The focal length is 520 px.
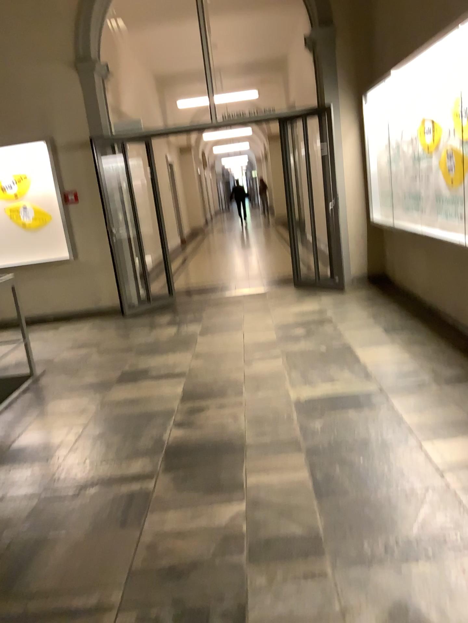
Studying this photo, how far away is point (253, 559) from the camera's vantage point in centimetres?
197

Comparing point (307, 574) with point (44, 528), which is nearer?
point (307, 574)

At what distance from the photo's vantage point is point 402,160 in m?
4.79

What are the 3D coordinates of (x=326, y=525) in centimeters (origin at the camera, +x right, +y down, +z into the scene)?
(37, 88, 211)

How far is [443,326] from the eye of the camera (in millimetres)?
4418

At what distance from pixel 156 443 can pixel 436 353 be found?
2214mm

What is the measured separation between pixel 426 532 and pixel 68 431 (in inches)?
88.5

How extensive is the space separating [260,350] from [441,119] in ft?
7.55

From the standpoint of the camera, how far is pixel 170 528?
2.23m

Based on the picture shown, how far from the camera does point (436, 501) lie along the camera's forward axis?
7.20 ft

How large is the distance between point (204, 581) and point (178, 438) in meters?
1.20

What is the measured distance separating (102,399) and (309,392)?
151 centimetres

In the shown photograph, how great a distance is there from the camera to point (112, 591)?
6.27 ft

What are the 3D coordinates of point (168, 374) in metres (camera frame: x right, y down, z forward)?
(-0.53, 0.52, 4.15)

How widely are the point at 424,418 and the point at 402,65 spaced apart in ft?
10.2

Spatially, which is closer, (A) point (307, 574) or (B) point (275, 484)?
(A) point (307, 574)

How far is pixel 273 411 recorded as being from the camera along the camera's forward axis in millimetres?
3250

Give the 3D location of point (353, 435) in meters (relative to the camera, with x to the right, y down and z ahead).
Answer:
(0.64, 0.68, 2.83)

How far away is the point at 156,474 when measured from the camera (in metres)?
2.68

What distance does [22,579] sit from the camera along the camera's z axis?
6.70 feet
